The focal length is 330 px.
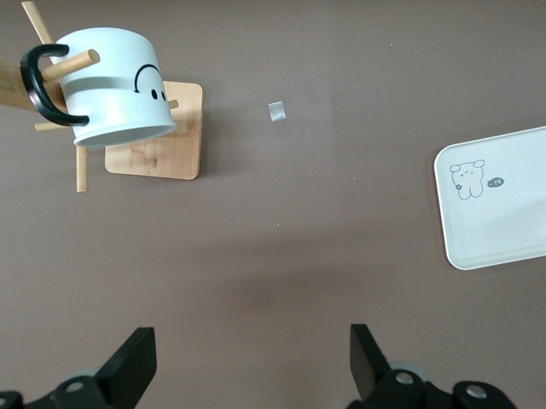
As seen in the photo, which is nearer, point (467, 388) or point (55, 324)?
point (467, 388)

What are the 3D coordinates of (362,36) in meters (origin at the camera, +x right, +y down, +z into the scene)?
(0.141, -0.281, 0.536)

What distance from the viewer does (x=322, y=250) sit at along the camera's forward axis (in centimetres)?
58.0

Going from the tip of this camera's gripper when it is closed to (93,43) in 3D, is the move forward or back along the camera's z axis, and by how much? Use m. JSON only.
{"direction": "forward", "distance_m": 0.107}

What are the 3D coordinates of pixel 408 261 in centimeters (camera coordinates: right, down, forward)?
(23.2, 9.3, 57.9)

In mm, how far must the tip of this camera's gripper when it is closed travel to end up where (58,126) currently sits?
389

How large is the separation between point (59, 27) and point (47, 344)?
1.857ft

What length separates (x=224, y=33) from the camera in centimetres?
54.0

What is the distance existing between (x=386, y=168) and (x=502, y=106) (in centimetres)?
21.5

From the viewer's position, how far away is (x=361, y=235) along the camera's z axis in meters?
0.576

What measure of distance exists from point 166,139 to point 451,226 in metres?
0.511

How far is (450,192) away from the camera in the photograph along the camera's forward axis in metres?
0.562

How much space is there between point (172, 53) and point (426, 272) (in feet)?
1.888

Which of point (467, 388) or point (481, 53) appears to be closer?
point (467, 388)

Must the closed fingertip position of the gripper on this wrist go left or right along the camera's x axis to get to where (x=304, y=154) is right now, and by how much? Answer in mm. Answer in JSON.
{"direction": "right", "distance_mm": 58}

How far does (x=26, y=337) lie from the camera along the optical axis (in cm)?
61.3

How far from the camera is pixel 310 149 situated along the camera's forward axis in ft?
1.838

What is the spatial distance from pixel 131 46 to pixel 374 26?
1.342 feet

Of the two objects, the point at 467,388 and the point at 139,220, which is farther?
the point at 139,220

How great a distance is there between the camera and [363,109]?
1.805 ft

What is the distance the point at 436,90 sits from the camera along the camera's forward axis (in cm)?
54.4

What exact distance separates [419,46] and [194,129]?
1.292ft

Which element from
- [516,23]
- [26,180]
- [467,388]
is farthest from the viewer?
[26,180]

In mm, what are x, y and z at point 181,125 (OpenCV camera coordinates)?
(-159, -139, 555)

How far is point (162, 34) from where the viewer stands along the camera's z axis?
1.783 ft

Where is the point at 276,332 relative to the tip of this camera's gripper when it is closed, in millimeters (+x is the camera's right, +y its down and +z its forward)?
(12, 165, 436)

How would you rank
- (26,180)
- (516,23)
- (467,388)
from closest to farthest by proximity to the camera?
(467,388) < (516,23) < (26,180)
